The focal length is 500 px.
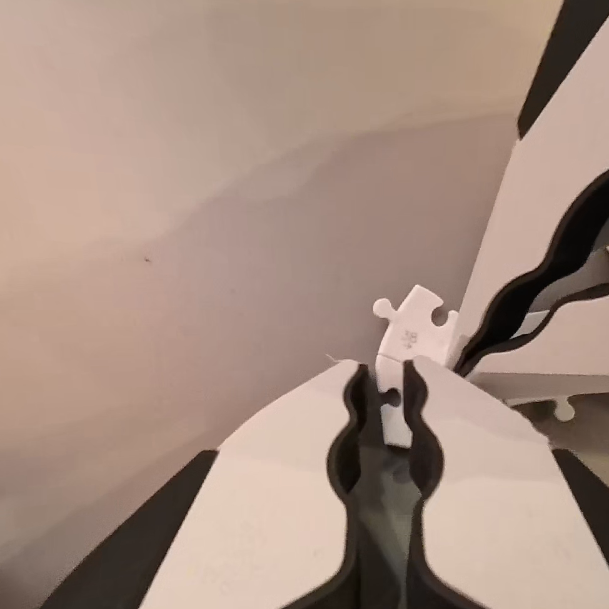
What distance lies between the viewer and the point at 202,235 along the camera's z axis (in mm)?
159

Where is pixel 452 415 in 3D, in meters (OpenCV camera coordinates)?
(0.030, 0.023, 0.097)

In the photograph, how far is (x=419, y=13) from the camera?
0.18 metres

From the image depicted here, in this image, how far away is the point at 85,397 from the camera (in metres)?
0.15

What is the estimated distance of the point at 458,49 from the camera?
0.18 metres

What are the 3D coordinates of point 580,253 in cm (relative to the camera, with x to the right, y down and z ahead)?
(6.0, -1.1, 10.6)

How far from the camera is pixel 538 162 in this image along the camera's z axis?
0.10 m

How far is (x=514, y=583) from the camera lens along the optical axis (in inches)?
2.34

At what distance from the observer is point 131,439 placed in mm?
142

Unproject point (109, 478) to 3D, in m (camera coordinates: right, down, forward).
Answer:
(-0.051, 0.048, 0.139)

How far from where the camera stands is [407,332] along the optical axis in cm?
14.8

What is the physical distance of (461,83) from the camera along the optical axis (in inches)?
6.79
